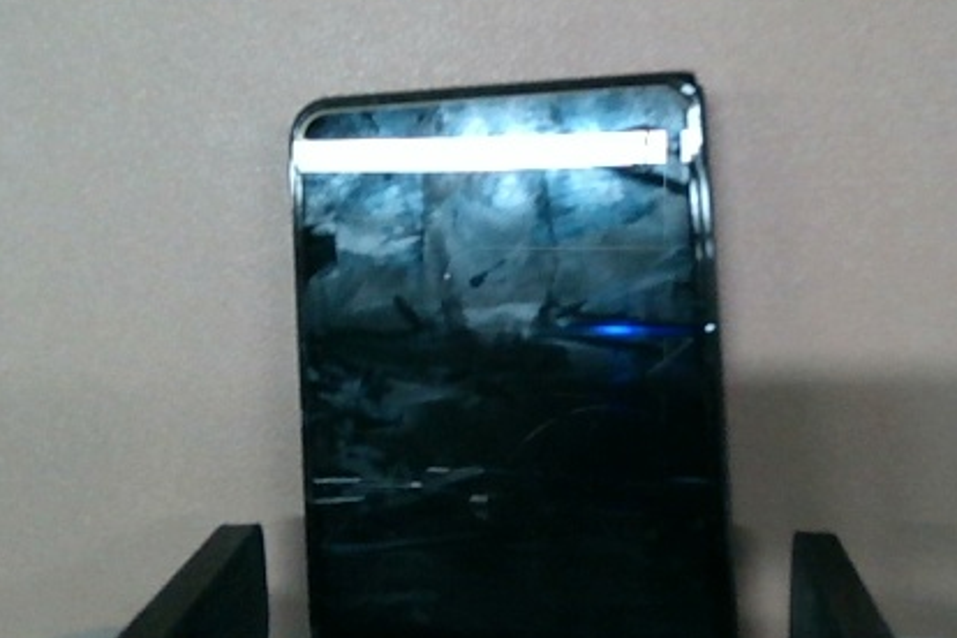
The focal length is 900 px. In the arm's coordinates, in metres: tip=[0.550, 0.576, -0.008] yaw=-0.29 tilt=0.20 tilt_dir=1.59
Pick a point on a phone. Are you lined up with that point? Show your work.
Phone: at (514, 454)
Where the gripper would land: (536, 553)
Error right in the image ~ -0.002 m
Error up in the image ~ 0.021 m
Image right, in the arm's axes = (cos(yaw), sin(yaw)) = (cos(-0.29), sin(-0.29)) = (0.958, -0.286)
Image up, in the arm's axes = (-sin(yaw), cos(yaw)) = (0.286, 0.958)
Move = error right * image right + error up * image up = -0.002 * (0.958, -0.286) + 0.021 * (0.286, 0.958) = (0.004, 0.021) m
Goal = tip + move = (0.550, 0.576) + (0.004, 0.021) = (0.554, 0.597) m
Length of the move = sqrt(0.004**2 + 0.021**2) = 0.021 m
Lined up (within 0.02 m)? 0.021 >= 0.02, so no
